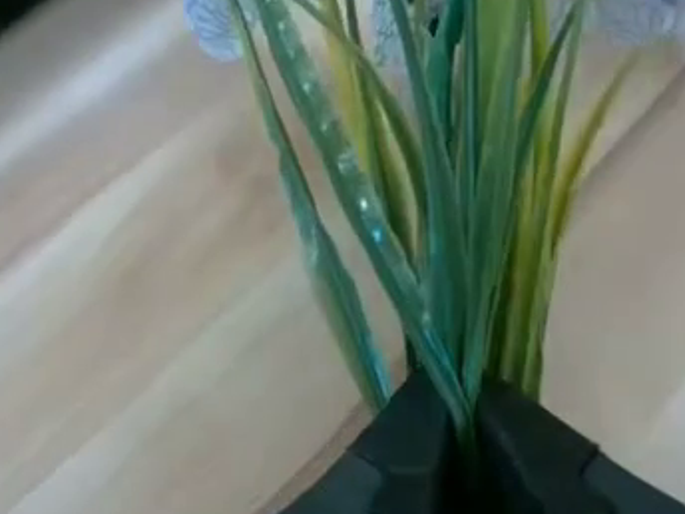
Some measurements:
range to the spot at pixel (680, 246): 0.15 metres
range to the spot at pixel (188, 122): 0.17 metres
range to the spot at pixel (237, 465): 0.14 metres
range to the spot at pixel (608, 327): 0.15 metres
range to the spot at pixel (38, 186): 0.17 metres
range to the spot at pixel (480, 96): 0.11 metres
